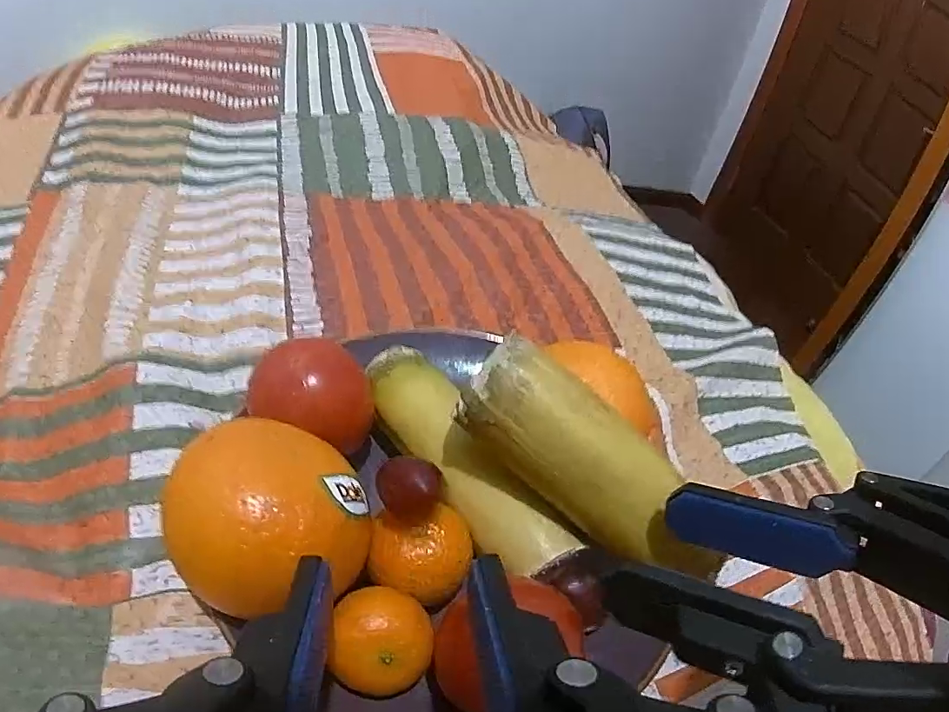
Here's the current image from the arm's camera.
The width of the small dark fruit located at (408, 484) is 2.0 cm.
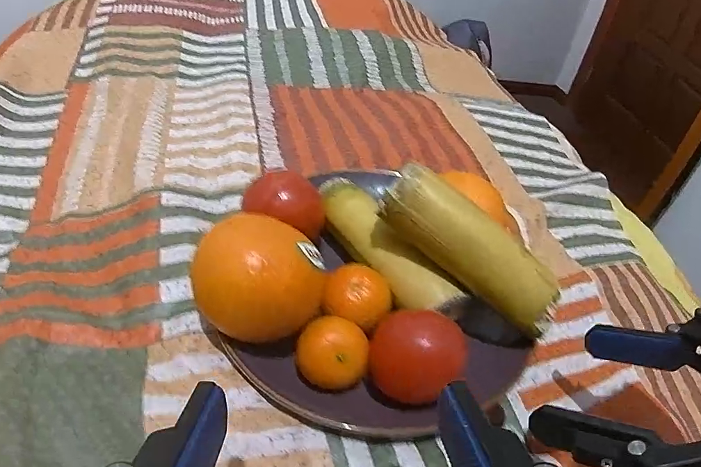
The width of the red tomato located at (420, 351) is 4.5 cm.
